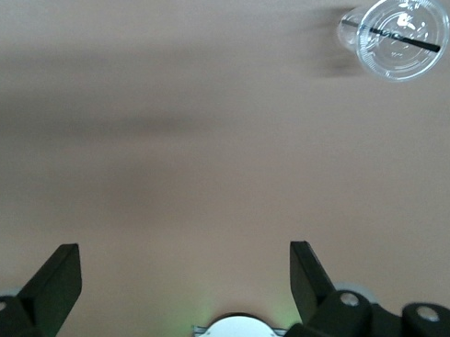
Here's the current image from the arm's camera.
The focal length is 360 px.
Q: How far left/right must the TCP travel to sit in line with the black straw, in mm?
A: right: 230 mm
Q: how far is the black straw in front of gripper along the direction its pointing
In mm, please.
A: ~191 mm
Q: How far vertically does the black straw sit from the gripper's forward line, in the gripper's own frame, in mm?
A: up: 107 mm
